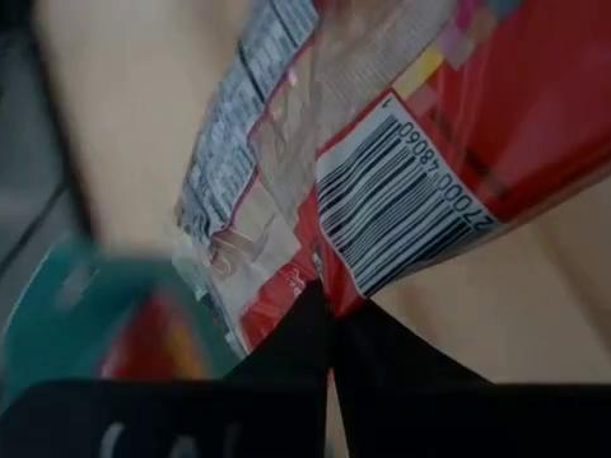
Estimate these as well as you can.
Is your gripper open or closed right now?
It is closed, with its fingertips pinched together on the packet.

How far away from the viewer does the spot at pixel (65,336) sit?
12.6 in

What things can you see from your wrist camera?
A shiny packet, a teal container, a pale surface and dark gripper fingers

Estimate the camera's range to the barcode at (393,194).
3.6 in

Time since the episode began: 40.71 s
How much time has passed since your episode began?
40.71 s

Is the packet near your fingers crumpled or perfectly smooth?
The packet looks crumpled and creased.

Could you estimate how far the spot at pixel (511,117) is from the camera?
3.1 in

